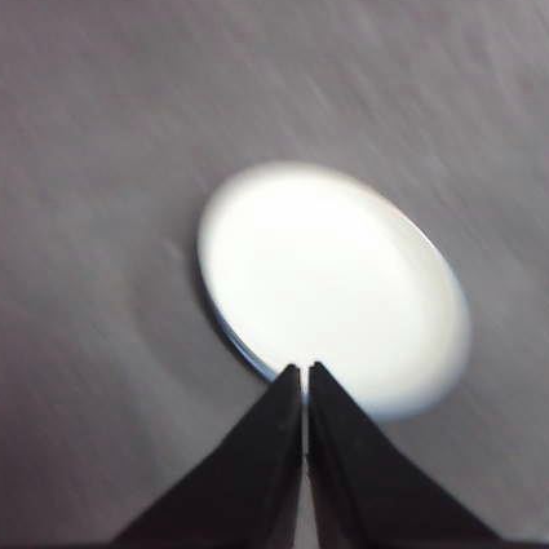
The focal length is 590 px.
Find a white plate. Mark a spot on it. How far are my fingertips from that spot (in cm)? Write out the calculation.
Where the fingertips would meet: at (310, 380), depth ≈ 12.3 cm
White plate: at (317, 270), depth ≈ 47.7 cm
Ahead = object depth − fingertip depth = 47.7 − 12.3 = 35.4 cm
Right of the fingertips ≈ 0.8 cm
Down from the fingertips ≈ -0.4 cm
Straight-line distance = √(ahead² + right² + down²) = √(35.4² + 0.8² + (-0.4)²) = 35.4 cm
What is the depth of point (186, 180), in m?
0.511
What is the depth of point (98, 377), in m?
0.382
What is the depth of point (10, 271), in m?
0.414
